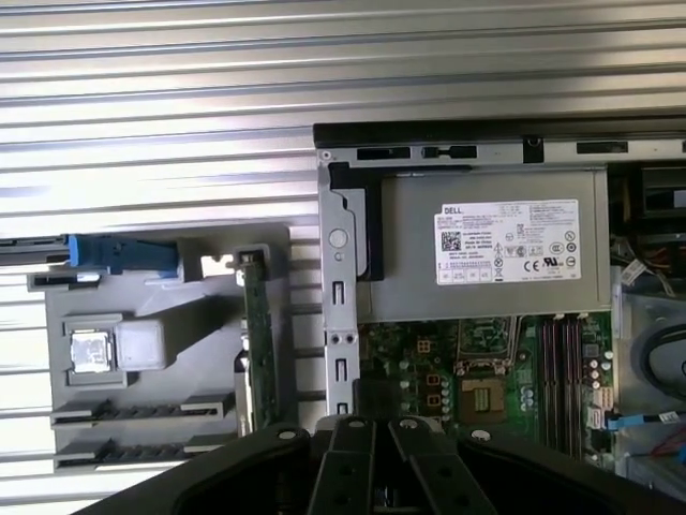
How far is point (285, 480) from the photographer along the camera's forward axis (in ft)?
0.34

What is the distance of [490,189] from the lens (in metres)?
0.22

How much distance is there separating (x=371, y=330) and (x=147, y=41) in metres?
0.33

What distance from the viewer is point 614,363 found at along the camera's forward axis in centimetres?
38.0

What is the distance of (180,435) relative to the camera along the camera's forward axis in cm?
37.2

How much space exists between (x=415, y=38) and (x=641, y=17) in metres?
0.20

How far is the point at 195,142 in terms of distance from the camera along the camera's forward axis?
1.236 feet

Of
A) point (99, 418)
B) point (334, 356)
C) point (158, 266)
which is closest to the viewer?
point (334, 356)

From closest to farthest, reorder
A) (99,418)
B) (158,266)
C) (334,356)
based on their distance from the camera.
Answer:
(334,356) < (158,266) < (99,418)

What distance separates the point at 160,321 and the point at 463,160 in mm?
186

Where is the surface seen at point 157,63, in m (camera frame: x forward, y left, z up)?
(0.376, 0.167, 0.177)

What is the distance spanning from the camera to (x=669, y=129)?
0.21 metres

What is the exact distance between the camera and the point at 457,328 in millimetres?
365

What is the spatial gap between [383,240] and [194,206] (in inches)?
8.73

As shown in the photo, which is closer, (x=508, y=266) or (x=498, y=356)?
(x=508, y=266)

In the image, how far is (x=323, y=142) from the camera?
0.21 metres

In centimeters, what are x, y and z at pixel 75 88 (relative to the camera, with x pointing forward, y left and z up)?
(37.6, 24.1, 15.6)

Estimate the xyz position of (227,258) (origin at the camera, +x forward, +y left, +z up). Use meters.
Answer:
(0.373, 0.102, 0.004)

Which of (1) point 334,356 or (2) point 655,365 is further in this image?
(2) point 655,365

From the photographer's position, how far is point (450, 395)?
0.37 metres

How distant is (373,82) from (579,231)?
23.0cm

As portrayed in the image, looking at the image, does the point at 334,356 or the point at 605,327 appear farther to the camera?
the point at 605,327

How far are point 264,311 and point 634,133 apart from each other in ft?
0.87
